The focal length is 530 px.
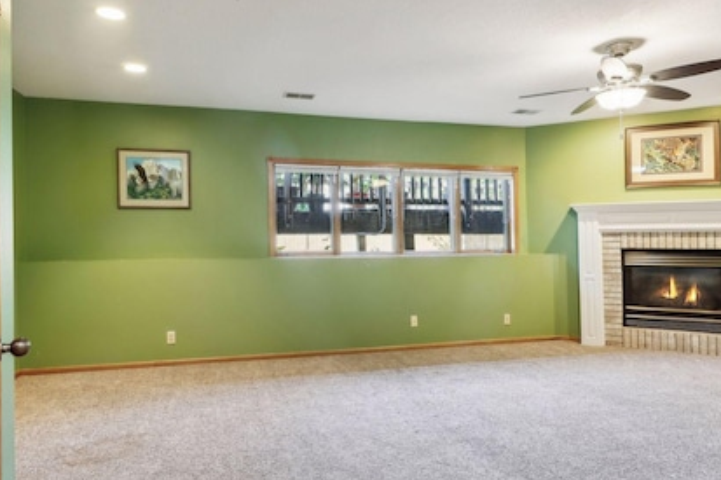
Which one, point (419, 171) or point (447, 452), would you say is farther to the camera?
point (419, 171)

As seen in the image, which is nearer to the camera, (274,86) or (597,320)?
(274,86)

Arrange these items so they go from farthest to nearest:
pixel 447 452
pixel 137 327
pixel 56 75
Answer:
1. pixel 137 327
2. pixel 56 75
3. pixel 447 452

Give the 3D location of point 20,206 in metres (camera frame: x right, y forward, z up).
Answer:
(-3.08, 4.67, 0.30)

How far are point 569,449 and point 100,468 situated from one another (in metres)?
2.59

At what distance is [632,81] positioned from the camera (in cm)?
360

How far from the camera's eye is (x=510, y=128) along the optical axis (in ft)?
20.7

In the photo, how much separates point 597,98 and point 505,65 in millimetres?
717

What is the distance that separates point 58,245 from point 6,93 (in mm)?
3092

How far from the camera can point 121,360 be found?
4.86 meters

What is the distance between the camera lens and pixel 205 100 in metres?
4.91

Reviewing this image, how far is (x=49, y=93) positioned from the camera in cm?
461

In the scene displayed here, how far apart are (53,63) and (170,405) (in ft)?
8.71

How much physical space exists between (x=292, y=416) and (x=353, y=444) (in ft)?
2.07

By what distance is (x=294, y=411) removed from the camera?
12.1ft

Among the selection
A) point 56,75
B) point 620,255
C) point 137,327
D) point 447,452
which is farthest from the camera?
point 620,255

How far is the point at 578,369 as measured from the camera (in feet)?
16.0

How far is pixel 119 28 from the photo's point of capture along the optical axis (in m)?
3.17

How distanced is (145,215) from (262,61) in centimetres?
211

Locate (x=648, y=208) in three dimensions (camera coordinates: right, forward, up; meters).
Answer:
(3.01, 5.63, 0.33)

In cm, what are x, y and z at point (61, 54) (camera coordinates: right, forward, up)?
(-210, 362, 130)

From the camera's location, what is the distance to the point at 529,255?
20.3 ft
